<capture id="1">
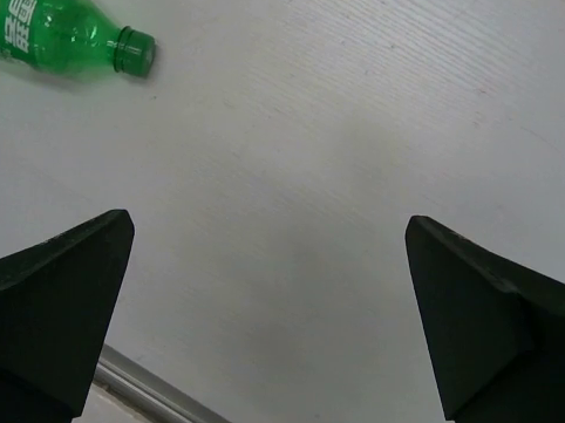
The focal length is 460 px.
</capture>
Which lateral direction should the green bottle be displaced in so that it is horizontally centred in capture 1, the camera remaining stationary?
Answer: Right
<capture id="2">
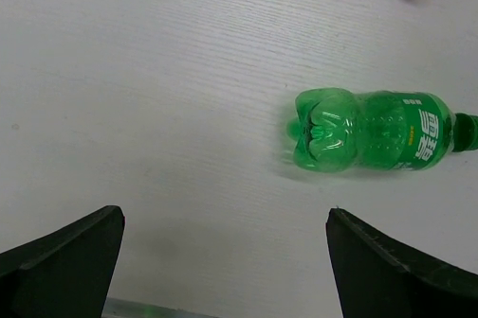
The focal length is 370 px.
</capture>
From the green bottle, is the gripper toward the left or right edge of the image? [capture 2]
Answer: Left
